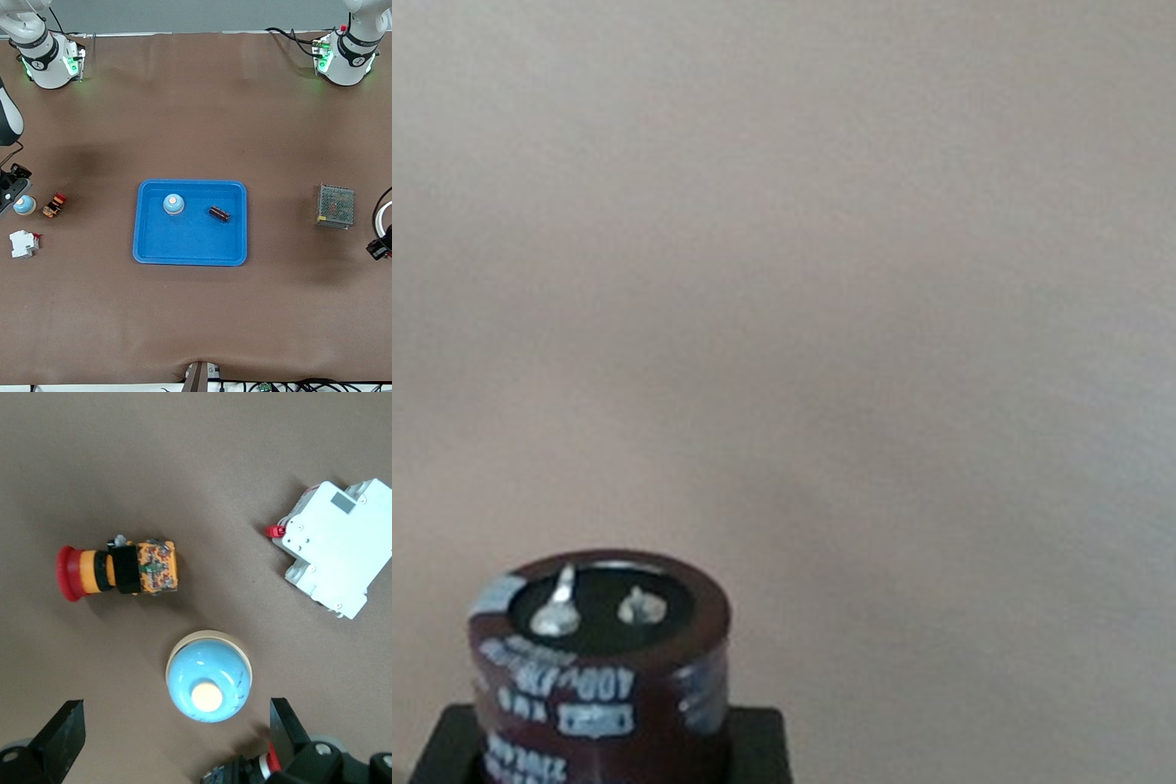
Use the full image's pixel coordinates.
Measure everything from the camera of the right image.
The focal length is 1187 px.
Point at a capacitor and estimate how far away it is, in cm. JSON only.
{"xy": [594, 773], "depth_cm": 12.9}
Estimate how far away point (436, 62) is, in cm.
24.8
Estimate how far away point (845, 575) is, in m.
0.270
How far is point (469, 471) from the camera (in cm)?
26.6
